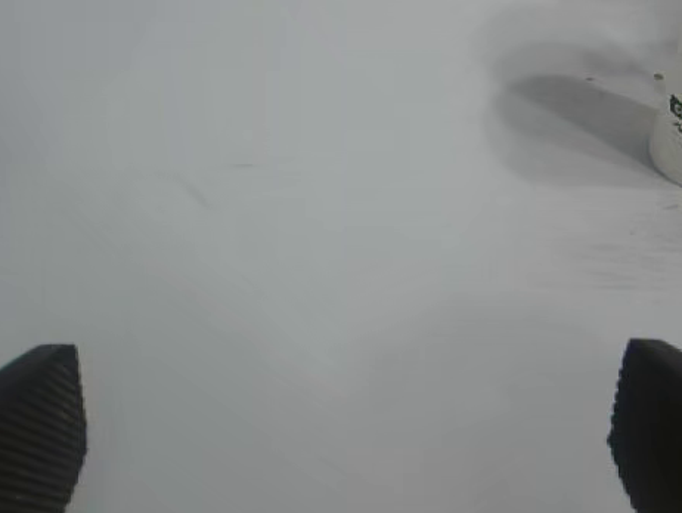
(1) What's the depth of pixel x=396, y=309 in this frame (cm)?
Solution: Close to 41.1 cm.
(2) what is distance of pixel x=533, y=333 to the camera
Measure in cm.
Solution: Looks like 40.1 cm.
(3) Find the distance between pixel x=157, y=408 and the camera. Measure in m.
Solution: I'd estimate 0.385 m.
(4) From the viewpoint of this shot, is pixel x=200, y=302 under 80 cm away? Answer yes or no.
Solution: Yes.
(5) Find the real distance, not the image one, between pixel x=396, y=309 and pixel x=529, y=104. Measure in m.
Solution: It comes to 0.179 m.
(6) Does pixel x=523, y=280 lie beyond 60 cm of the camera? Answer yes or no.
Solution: No.
